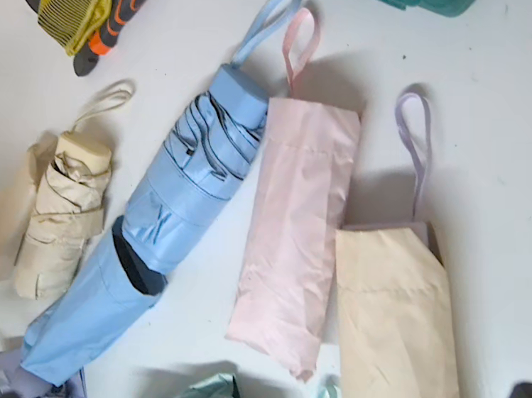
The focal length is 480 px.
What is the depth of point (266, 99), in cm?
35.3
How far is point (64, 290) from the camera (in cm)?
48.6
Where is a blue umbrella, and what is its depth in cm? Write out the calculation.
Location: (206, 156)
Opposite edges: (148, 169), (215, 217)
Size in the image = sqrt((215 - 148)^2 + (217 - 169)^2) = 82 px
Actual size: about 6.4 cm
Distance from the camera = focal length * actual size / size in the image = 480 * 6.4 / 82 = 37.5 cm
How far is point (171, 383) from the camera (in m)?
0.420
